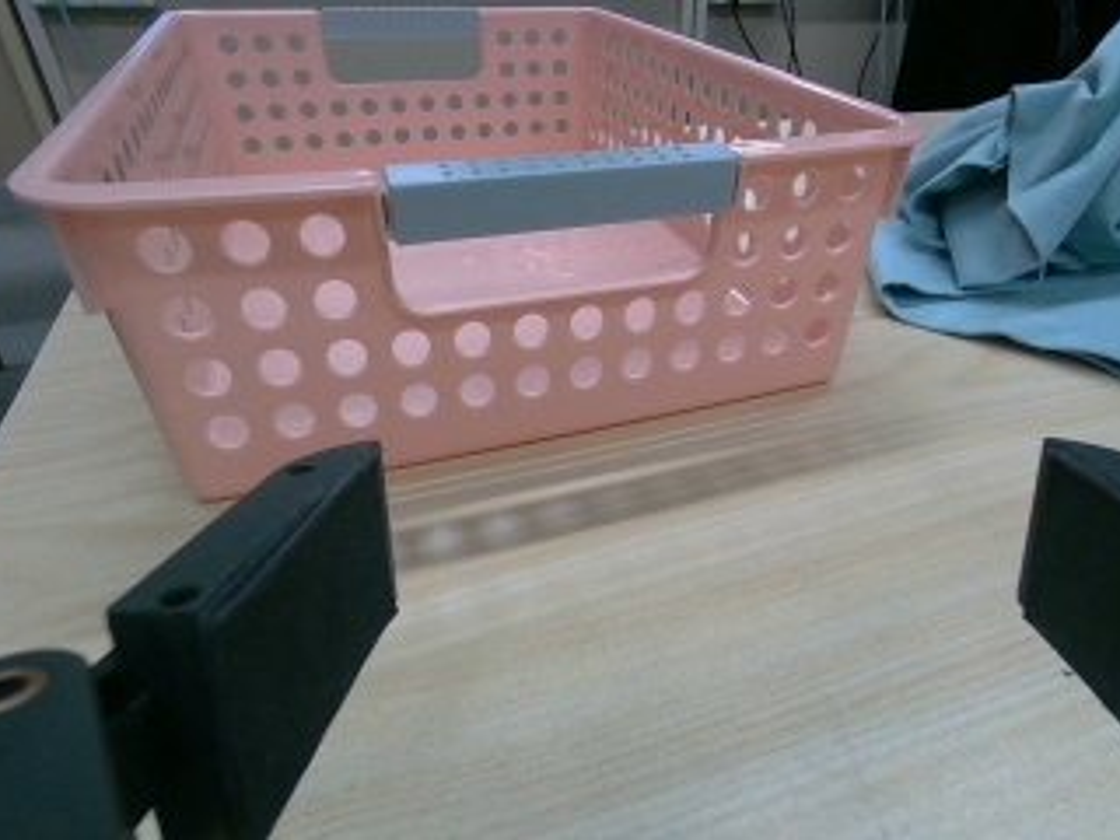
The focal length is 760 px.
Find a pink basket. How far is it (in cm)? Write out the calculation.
Location: (320, 330)
Opposite edges: (74, 277), (911, 126)
Apparent span = sqrt((911 - 74)^2 + (277 - 126)^2) = 851 px
Physical span: about 19.7 cm
Depth = focal length * physical span / apparent span = 760 * 19.7 / 851 = 17.6 cm
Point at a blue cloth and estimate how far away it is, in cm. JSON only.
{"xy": [1037, 253], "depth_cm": 27.9}
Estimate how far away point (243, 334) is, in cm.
16.7
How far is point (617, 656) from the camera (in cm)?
16.0
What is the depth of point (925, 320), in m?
0.290
